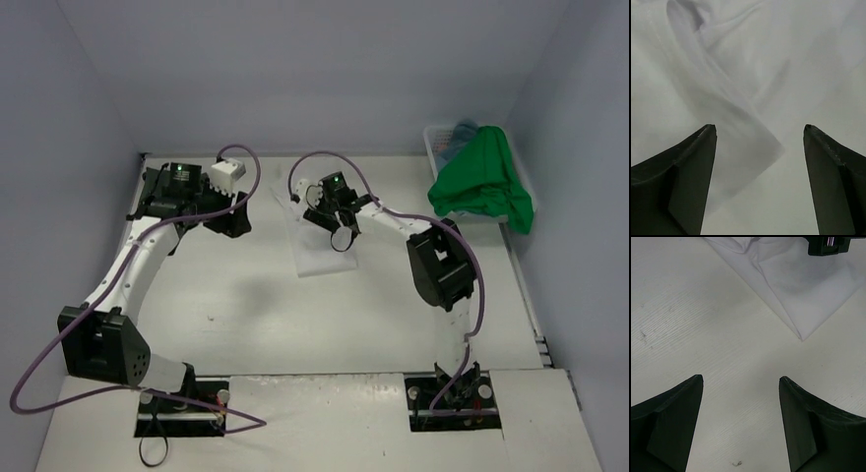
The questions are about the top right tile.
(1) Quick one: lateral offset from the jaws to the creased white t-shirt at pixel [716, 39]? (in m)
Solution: left by 0.030 m
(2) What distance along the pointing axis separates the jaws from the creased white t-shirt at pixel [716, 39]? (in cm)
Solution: about 6.2 cm
